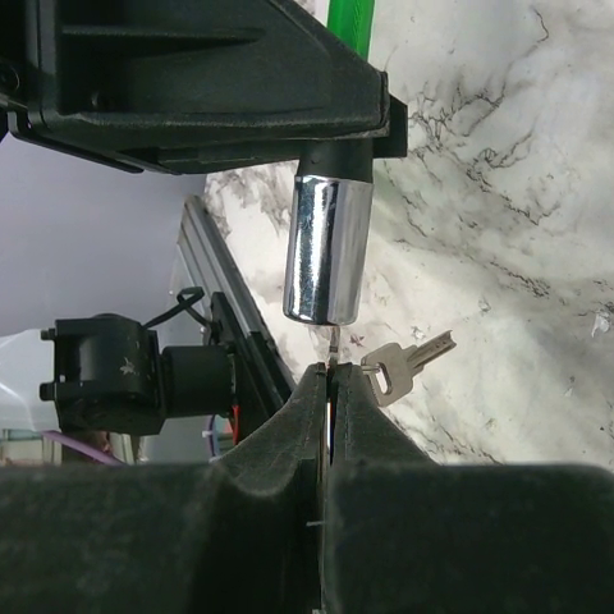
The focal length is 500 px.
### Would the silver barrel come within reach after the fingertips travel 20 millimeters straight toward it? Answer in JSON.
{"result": false}

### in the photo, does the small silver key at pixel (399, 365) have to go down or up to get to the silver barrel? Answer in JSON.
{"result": "up"}

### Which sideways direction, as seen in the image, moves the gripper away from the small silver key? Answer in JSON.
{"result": "left"}

